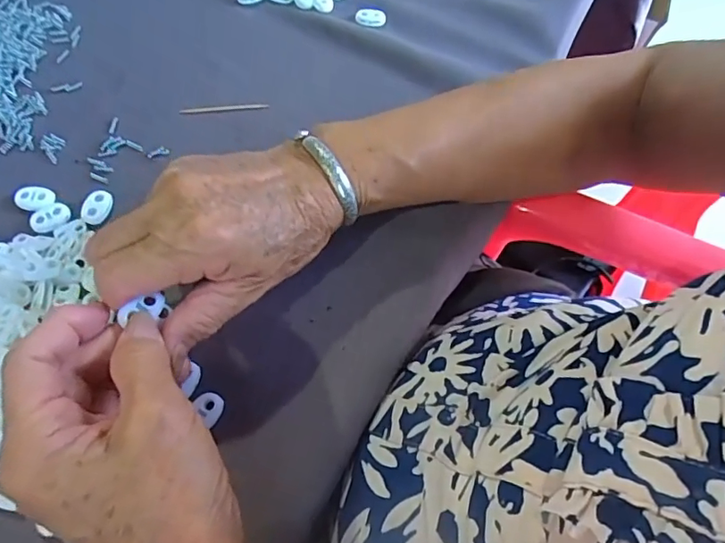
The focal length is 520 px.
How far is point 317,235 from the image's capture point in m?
0.26

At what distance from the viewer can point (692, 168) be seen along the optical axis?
0.29 meters

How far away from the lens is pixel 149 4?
402 millimetres

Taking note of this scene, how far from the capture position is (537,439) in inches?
8.23

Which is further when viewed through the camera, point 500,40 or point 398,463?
point 500,40

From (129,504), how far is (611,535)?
154 mm

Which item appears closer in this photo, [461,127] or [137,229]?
[137,229]

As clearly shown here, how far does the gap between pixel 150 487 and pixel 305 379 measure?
111 mm

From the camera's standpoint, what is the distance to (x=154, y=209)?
0.23 m

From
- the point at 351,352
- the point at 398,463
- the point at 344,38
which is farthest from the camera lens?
the point at 344,38

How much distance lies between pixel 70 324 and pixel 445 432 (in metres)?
0.17

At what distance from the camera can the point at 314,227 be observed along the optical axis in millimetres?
258

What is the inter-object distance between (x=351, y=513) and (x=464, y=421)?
0.07 metres

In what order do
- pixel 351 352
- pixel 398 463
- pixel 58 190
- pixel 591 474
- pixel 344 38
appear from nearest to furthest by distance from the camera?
pixel 591 474
pixel 398 463
pixel 351 352
pixel 58 190
pixel 344 38

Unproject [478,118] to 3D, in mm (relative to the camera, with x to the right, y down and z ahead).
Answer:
(65, -85, 290)

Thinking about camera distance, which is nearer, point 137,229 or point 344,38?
point 137,229

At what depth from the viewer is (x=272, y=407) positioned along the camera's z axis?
0.895 feet

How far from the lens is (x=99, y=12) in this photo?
394 mm

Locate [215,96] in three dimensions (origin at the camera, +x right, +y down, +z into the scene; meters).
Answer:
(-0.102, -0.122, 0.362)

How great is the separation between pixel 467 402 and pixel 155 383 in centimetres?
14.0

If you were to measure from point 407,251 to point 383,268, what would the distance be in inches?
0.69

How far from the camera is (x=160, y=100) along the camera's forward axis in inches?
14.17

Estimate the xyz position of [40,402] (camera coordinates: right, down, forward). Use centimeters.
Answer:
(-12.0, 4.9, 19.4)
